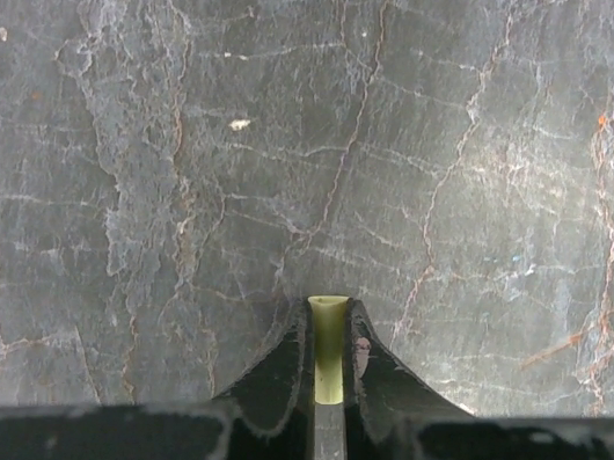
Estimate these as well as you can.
Input: For alignment with the short cream plastic cap at pixel x=328, y=362, what lateral step should the arm take?
Output: 0.001 m left
Input: Estimate depth: the short cream plastic cap at pixel x=328, y=362.
Output: Around 0.143 m
